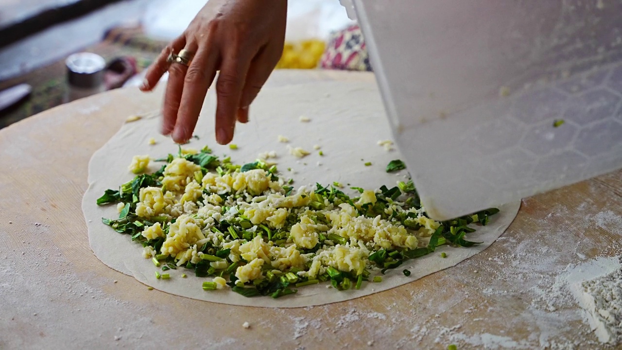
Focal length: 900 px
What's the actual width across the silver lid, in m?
~0.053 m
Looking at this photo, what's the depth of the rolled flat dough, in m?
~0.943 m
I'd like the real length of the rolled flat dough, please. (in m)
~0.424 m
